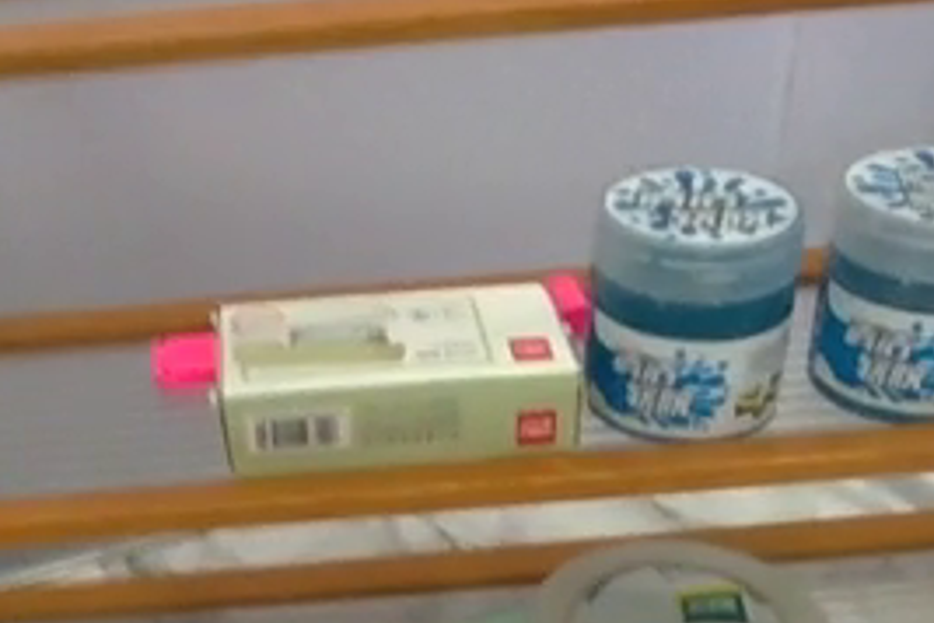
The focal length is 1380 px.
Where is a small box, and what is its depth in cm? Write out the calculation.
Position in the image: (397, 376)
Opposite edges: (218, 391), (577, 365)
Apparent span = √((577 - 218)² + (391 - 365)²) = 360 px
Actual span ≈ 11.2 cm
Depth = focal length × actual span / apparent span = 1380 × 11.2 / 360 = 42.9 cm
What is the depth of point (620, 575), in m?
0.540
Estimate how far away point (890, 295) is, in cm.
42.3
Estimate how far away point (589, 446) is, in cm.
44.4
